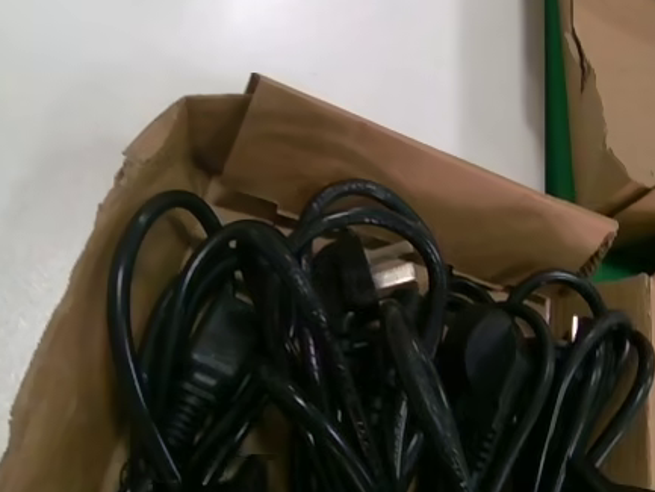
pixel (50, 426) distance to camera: 0.174 meters.
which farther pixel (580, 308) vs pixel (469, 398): Pixel (580, 308).
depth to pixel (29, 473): 0.167 meters.
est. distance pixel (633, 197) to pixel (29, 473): 0.269 meters.
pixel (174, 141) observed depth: 0.223 meters.
